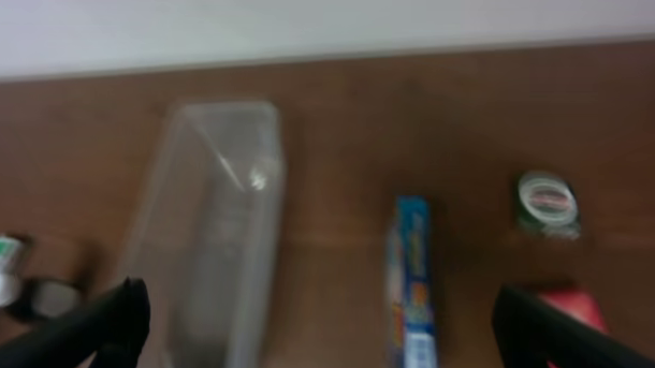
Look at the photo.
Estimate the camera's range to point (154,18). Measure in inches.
Maybe 21.3 in.
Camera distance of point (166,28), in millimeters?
It's about 557 mm away.
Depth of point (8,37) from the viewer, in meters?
Its depth is about 0.596 m.
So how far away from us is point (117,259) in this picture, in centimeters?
The camera is 44.3 cm from point (117,259).
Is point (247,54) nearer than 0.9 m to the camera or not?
Yes.
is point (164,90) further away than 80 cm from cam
No.
